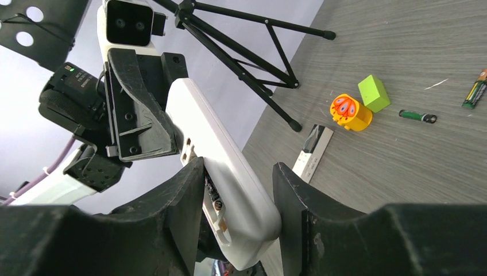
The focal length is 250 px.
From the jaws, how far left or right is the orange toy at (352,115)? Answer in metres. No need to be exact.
Right by 0.16 m
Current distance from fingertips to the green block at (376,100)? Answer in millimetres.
280 mm
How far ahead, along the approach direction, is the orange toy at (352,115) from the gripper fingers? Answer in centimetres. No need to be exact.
17 cm
